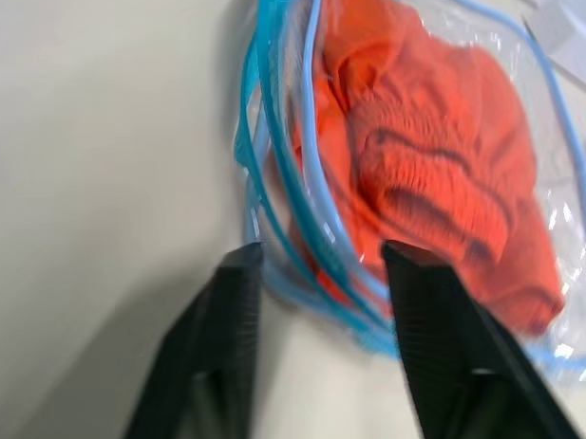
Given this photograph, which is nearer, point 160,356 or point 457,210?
point 160,356

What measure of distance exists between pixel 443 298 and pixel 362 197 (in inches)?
2.90

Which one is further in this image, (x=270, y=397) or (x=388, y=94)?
(x=388, y=94)

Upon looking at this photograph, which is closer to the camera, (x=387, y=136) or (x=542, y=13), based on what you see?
(x=387, y=136)

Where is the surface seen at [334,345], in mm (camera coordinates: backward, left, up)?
(-134, -15, -45)

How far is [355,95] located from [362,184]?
0.144ft

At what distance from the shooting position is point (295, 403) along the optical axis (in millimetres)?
119

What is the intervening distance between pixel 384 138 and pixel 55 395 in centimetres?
13.4

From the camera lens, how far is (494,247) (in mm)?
149

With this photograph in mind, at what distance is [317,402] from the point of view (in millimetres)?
122

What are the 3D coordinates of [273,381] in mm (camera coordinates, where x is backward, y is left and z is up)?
(-120, 6, -52)

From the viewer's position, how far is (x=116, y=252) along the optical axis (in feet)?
0.380

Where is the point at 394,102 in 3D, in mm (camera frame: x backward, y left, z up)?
(-160, -43, 50)

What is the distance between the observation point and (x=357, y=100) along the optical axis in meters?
0.158

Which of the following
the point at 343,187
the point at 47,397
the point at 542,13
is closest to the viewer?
the point at 47,397

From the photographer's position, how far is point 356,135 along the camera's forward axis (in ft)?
0.491

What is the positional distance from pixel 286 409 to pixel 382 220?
7.2 centimetres

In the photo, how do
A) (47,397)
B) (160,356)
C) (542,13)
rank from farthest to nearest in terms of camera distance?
(542,13) > (47,397) > (160,356)

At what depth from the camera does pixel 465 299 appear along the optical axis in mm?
69

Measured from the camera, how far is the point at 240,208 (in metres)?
0.146

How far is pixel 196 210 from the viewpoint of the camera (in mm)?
137

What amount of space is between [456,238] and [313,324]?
6.4cm

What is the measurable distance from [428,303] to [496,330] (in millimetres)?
12
